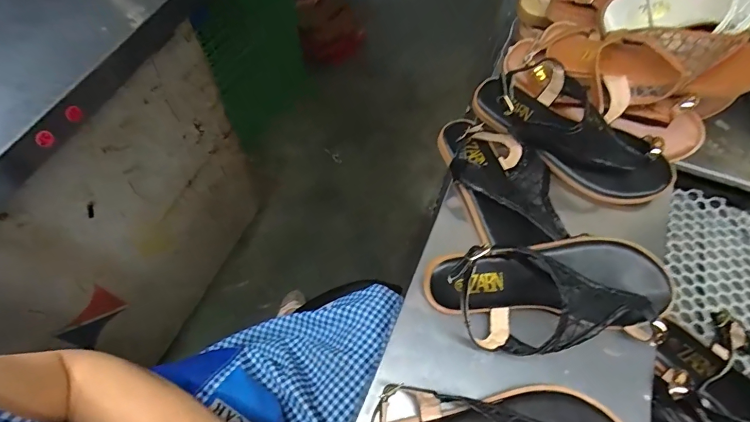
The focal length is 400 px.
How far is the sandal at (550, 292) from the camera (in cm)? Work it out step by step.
Opposite edges: (430, 302), (672, 284)
Physical size: about 21.9 cm
Size in the image = sqrt((672 - 430)^2 + (302 - 284)^2) = 243 px
Depth = focal length * physical size / size in the image = 400 * 21.9 / 243 = 36.0 cm
